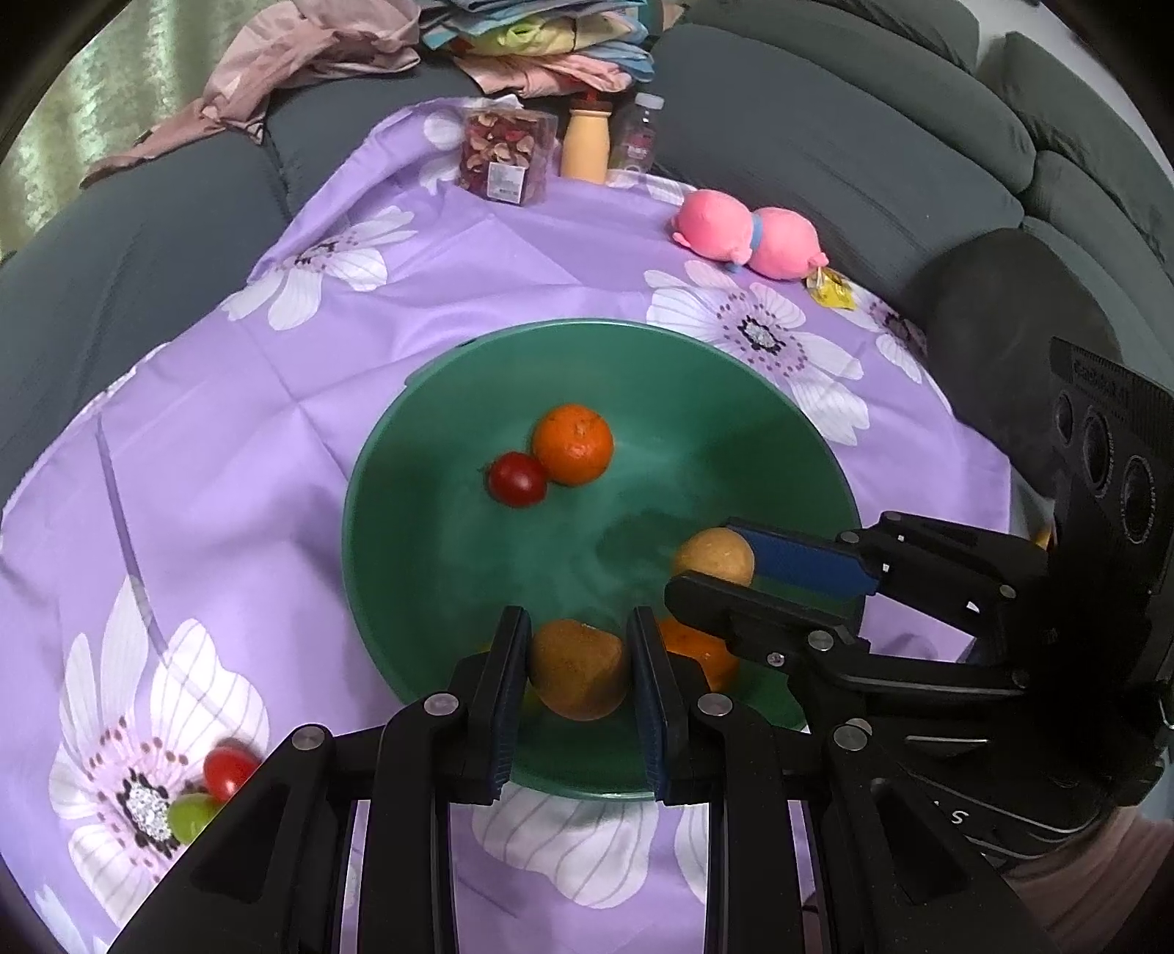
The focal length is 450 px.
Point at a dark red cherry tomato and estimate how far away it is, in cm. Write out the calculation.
Pixel: (515, 478)
Opposite edges: (486, 479), (546, 479)
Span in pixels = 546 - 486 = 60 px
Actual span ~ 3.1 cm
Depth = focal length * actual span / span in pixels = 450 * 3.1 / 60 = 23.2 cm
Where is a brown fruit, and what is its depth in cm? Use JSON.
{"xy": [577, 660], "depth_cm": 10.1}
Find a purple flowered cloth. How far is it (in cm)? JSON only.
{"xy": [202, 534], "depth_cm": 19.7}
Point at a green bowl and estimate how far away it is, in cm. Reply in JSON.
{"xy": [711, 445], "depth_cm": 24.1}
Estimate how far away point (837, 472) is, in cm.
17.7
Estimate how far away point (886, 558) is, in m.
0.124
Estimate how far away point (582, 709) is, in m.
0.100
